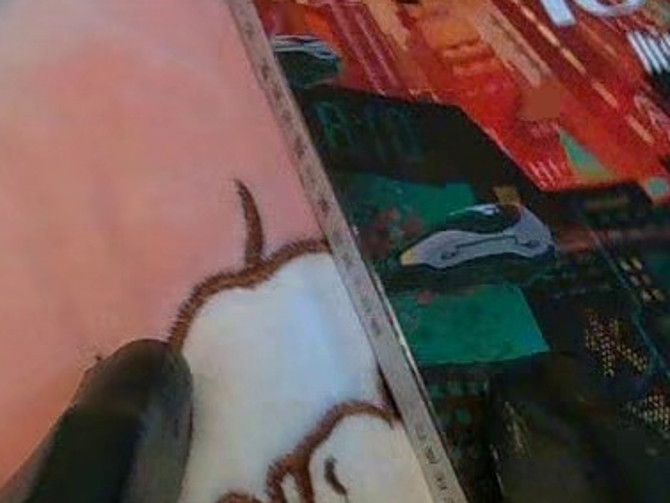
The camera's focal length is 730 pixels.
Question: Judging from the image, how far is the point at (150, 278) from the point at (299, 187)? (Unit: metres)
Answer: Just about 0.030 m.

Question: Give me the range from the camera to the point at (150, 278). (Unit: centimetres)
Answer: I'd say 11.4 cm.

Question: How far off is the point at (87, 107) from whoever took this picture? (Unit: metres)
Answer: The depth is 0.130 m.

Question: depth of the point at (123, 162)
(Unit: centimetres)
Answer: Roughly 12.4 cm from the viewpoint.

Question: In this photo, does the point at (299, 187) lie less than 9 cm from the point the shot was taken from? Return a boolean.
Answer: False

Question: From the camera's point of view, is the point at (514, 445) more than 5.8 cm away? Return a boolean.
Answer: True

